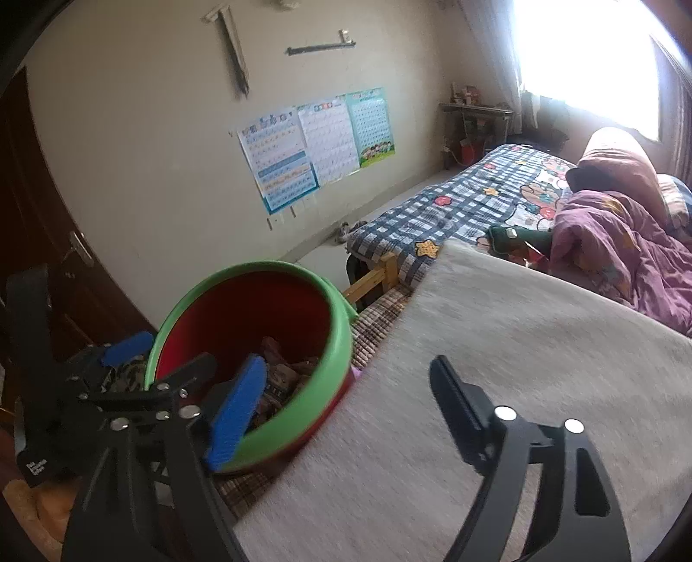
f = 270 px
please estimate depth for the plaid quilt at (433,216)
In cm, please. Round it. Just the number.
96
How much farther from the camera is pixel (206,330) than pixel (213,496) in cm? Round it. Just the number.
27
What distance is the grey blanket at (519,368) from the camera at in cm? Round it. Just the number.
20
how far behind the trash at (281,376), depth-wise, is pixel (235,81) in cm? Round it. Just the number.
64
